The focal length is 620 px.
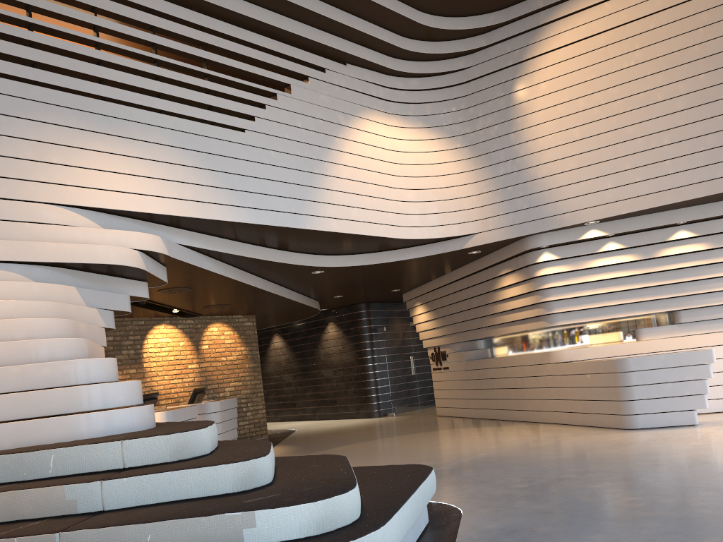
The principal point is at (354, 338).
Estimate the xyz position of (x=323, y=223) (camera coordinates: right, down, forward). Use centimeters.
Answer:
(-38, -141, 761)

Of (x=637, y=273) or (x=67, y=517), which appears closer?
(x=67, y=517)

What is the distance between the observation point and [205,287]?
8.63 m

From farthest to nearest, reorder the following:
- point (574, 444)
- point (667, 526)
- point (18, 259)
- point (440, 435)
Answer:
1. point (440, 435)
2. point (574, 444)
3. point (18, 259)
4. point (667, 526)

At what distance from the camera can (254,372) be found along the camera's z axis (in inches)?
501

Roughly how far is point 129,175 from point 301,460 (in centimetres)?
333

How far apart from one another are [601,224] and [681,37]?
2.33 m

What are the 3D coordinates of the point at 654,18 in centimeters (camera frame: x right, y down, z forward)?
(366, -390, 759)

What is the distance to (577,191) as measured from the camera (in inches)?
319

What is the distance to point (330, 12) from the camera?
7.52 metres

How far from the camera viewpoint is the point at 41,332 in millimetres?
4558

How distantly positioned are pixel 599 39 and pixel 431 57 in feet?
7.24

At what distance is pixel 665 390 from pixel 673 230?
212cm

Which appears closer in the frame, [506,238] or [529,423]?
[506,238]

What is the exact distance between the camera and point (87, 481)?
10.8ft

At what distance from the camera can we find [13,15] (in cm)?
535

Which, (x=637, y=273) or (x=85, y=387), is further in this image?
(x=637, y=273)

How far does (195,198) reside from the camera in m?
6.38

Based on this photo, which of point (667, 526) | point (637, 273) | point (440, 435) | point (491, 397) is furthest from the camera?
point (491, 397)

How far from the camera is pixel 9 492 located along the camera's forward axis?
10.8 feet

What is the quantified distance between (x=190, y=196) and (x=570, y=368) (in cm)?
567

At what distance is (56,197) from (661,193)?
6.71 meters

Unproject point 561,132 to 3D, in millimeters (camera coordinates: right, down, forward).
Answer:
(2731, -2713, 8196)
